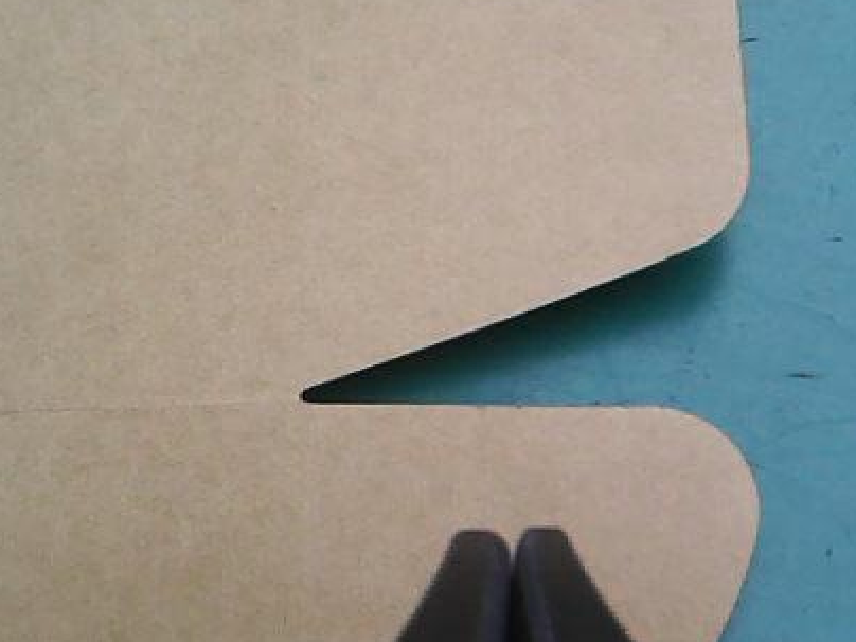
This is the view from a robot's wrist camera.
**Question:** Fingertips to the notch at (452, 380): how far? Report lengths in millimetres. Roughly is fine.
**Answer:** 112mm

